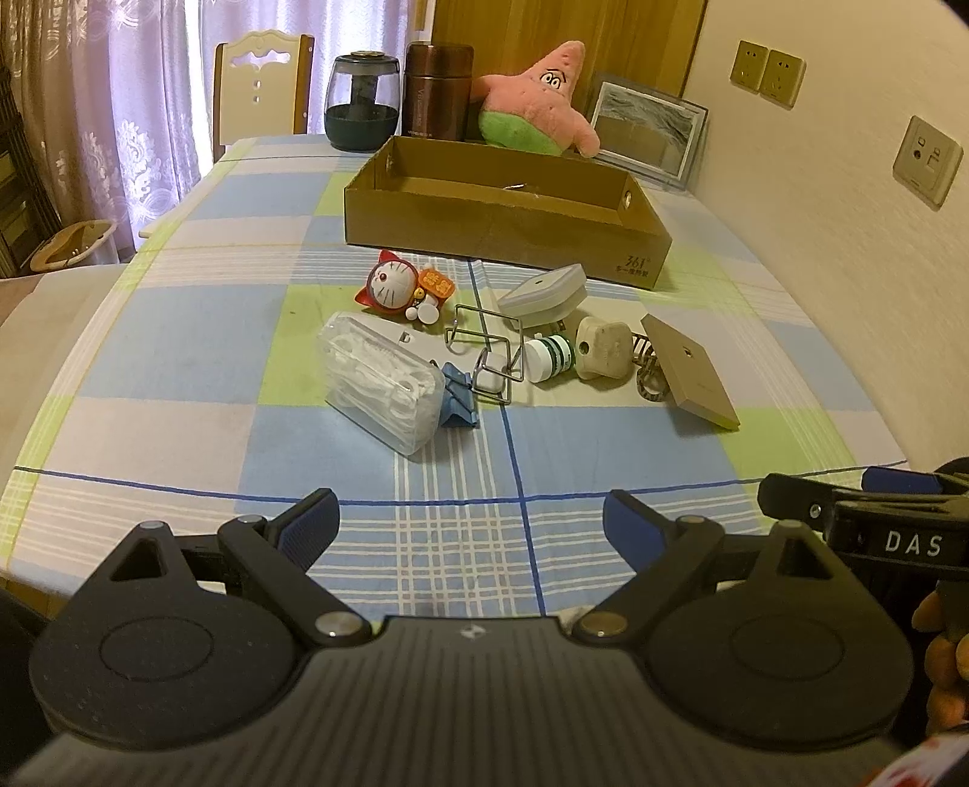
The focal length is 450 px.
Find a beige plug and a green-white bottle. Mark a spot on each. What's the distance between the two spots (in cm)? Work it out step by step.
Beige plug: at (600, 358), depth ≈ 32.4 cm
Green-white bottle: at (548, 359), depth ≈ 32.0 cm
Offset in the image plane ≈ 4.0 cm
Depth offset = 32.4 − 32.0 = 0.4 cm
Total distance = √(offset in the image plane² + depth offset²) = √(4.0² + 0.4²) = 4.0 cm
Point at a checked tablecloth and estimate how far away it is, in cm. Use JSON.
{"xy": [182, 339], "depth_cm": 31.9}
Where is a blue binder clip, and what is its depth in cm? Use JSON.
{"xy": [459, 403], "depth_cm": 29.6}
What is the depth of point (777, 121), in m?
0.48
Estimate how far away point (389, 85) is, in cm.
60.8
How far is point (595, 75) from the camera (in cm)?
66.7
